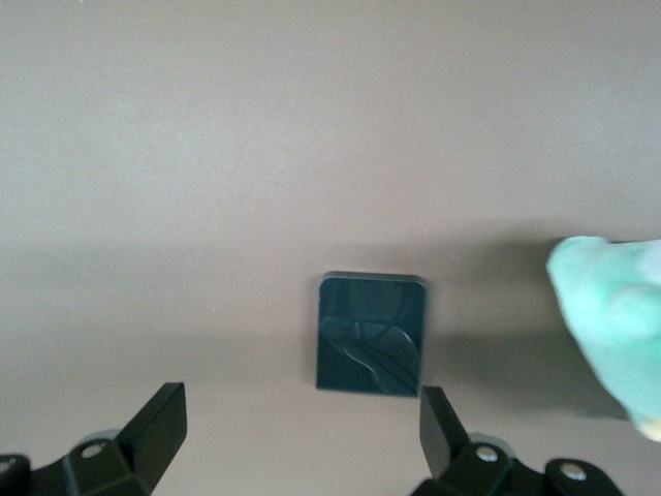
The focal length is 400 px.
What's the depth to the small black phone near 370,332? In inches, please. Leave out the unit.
10.8
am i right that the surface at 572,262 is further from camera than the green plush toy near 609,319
Yes.
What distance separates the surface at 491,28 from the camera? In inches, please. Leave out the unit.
9.8
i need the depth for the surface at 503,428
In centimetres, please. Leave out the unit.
28.6
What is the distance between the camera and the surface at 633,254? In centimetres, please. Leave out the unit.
20.0
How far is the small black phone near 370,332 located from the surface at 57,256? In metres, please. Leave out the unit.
0.244
